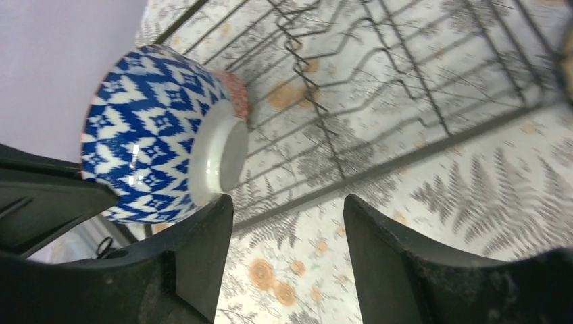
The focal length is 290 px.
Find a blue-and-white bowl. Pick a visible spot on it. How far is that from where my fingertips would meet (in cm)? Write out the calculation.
Where the fingertips would meet: pixel (287, 201), depth ~ 14.9 cm
Blue-and-white bowl: pixel (145, 128), depth ~ 14.1 cm
Ahead = object depth - fingertip depth = 14.1 - 14.9 = -0.8 cm
Right of the fingertips ~ -6.9 cm
Down from the fingertips ~ -3.6 cm
Straight-line distance = sqrt(ahead**2 + right**2 + down**2) = sqrt((-0.8)**2 + (-6.9)**2 + (-3.6)**2) = 7.8 cm
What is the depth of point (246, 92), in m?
0.391
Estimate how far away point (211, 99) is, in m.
0.164
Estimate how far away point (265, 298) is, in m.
0.379
